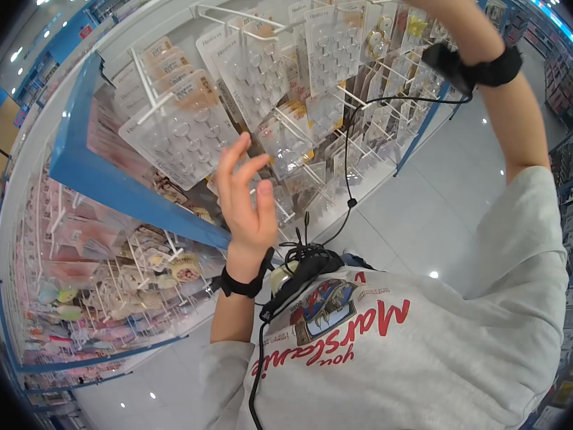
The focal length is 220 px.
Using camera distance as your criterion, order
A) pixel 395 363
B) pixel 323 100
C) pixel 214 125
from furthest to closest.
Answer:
pixel 323 100 > pixel 214 125 > pixel 395 363

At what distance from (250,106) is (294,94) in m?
0.20

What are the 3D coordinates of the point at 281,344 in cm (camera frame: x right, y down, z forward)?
(-0.8, 16.6, 24.7)

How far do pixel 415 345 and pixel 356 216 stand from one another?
129.3cm

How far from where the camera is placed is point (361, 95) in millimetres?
522

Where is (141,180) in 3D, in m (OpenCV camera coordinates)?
(-0.312, -0.070, 0.393)

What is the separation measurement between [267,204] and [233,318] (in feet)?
0.63

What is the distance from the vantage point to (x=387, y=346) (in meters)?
0.17

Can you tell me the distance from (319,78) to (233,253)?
14.00 inches

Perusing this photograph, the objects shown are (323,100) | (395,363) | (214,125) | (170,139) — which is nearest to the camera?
(395,363)

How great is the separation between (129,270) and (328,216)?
3.474ft

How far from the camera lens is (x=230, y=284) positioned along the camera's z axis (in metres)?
0.29

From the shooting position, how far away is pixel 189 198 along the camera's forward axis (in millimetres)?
560

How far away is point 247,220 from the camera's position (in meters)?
0.22

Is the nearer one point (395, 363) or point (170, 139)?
point (395, 363)

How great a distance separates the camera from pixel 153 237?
50.7cm

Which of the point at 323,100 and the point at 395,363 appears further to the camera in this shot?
the point at 323,100

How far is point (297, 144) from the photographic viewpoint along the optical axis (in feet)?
1.87

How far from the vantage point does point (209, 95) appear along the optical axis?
257 millimetres

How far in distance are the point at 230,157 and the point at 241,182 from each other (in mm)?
30

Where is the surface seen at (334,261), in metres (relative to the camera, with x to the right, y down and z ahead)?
(0.116, 0.112, 0.514)

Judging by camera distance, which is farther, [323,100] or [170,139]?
[323,100]

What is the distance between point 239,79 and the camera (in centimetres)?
29.0
